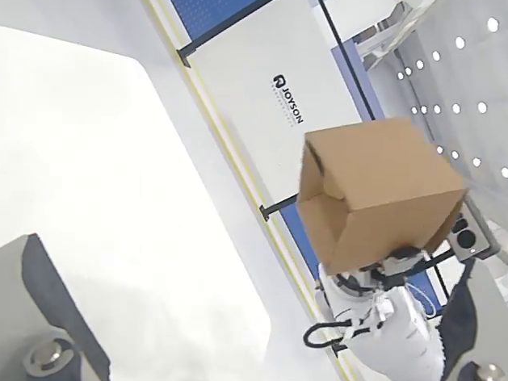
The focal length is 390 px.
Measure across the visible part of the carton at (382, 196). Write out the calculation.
Physical size ≈ 9.4 cm
Opposite edges: (365, 122), (395, 248)
Size in pixels = √((395 − 365)² + (248 − 122)²) = 130 px
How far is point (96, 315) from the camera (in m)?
0.38
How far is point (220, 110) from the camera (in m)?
3.13
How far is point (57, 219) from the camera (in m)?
0.38
